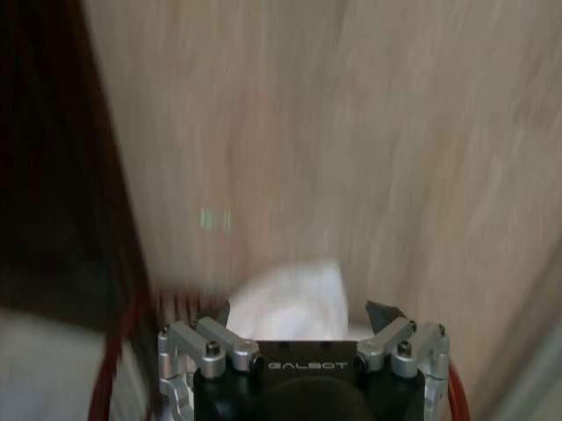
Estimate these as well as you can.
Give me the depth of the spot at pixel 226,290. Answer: 36.2 centimeters
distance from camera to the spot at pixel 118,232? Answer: 35.7 centimeters
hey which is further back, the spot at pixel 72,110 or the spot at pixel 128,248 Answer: the spot at pixel 128,248
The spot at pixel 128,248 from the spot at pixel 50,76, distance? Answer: 16.2 centimeters
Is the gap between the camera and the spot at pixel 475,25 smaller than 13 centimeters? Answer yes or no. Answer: no
